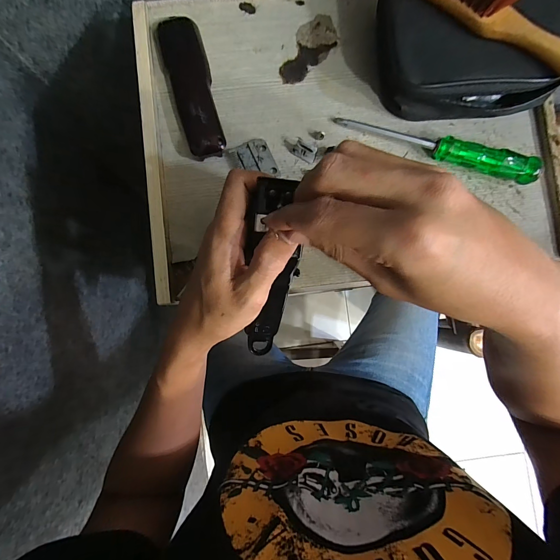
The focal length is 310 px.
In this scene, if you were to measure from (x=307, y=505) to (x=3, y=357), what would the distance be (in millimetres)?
379

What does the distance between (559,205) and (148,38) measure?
1.390 feet

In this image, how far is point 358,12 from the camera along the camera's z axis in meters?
0.304

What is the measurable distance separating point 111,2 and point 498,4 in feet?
1.223

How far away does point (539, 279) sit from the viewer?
6.44 inches

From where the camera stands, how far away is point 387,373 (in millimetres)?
580

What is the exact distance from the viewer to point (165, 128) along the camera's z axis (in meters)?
0.301

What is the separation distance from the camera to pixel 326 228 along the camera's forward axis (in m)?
0.157

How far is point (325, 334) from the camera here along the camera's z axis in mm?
1145

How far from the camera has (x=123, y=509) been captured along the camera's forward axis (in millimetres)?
336

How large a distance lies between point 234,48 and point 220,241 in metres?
0.221

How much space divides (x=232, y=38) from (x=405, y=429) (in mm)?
508

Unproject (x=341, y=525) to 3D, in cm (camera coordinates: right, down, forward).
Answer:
(5.0, 20.1, 25.2)

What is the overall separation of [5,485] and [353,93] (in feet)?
1.829

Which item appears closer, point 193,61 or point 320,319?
point 193,61

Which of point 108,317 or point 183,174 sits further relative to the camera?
point 108,317

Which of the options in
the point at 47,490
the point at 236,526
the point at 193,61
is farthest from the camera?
the point at 47,490

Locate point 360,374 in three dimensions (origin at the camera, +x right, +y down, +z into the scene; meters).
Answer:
(0.154, 0.180, 0.585)

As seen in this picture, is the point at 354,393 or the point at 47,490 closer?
the point at 47,490

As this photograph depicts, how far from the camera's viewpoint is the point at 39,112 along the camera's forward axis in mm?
477

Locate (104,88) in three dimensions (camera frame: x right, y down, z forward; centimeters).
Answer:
(-26.1, -28.5, 45.8)

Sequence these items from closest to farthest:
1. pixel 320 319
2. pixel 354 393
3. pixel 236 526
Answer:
pixel 236 526
pixel 354 393
pixel 320 319

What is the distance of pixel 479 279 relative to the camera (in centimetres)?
15.0
